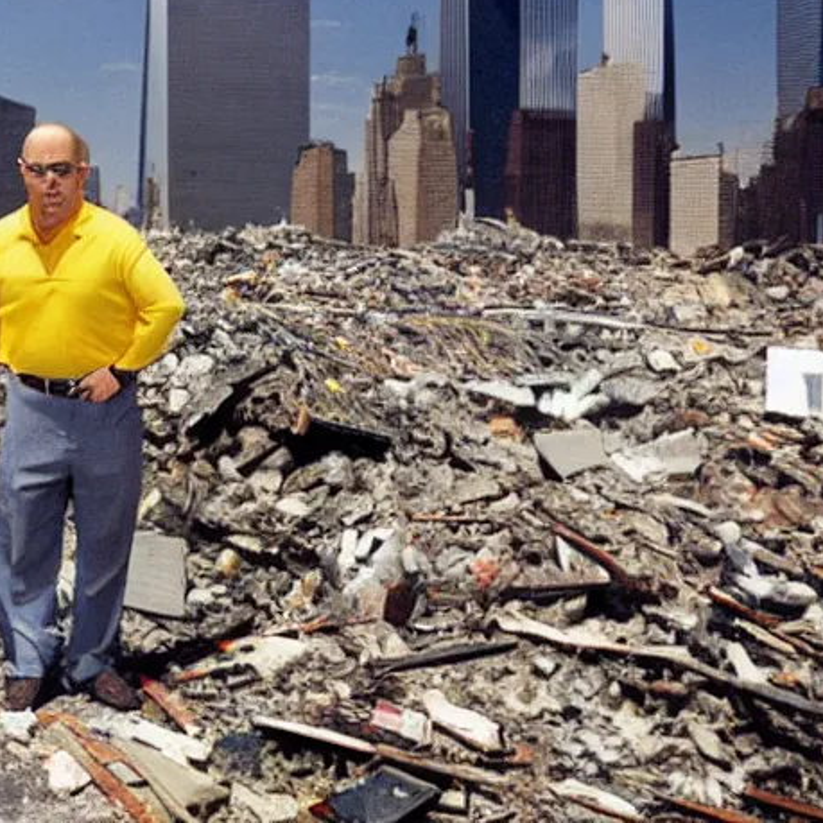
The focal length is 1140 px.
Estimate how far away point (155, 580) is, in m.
4.586
